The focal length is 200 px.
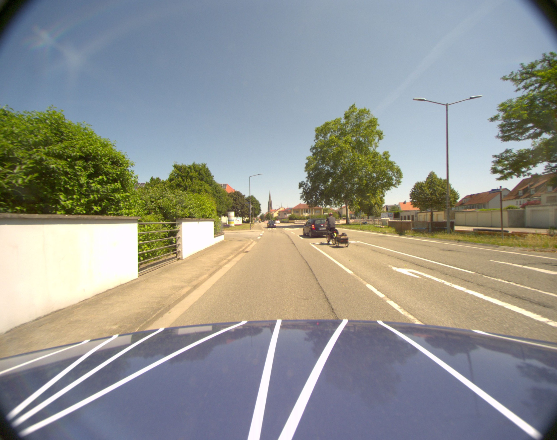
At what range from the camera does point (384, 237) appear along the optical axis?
15653mm

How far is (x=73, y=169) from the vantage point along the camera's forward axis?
380cm

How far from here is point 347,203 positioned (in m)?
39.3

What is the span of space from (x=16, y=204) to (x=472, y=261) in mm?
11877

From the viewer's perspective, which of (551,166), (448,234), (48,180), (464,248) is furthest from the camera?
(551,166)

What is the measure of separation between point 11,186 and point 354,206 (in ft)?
154

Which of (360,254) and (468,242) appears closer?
(360,254)

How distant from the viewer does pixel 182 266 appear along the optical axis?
7.03 m

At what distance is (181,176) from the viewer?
30.5 metres

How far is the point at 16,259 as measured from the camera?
8.83 ft

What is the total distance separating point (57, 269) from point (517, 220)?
41259mm

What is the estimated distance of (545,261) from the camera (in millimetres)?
6634

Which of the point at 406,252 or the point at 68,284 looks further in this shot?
the point at 406,252

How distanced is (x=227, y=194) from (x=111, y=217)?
43.1 meters

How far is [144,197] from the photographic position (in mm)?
7695

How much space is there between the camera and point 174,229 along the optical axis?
7338mm

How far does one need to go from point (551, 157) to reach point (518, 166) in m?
2.11

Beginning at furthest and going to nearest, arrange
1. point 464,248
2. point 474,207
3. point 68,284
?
point 474,207 → point 464,248 → point 68,284

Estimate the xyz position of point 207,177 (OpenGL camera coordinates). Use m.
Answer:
(-13.41, 8.24, -36.51)

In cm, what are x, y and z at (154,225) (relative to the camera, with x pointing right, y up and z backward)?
(-429, -11, -671)

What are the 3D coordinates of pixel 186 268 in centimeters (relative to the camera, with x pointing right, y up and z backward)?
(-318, -158, -666)

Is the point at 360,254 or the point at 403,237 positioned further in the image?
the point at 403,237

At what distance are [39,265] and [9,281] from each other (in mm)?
348
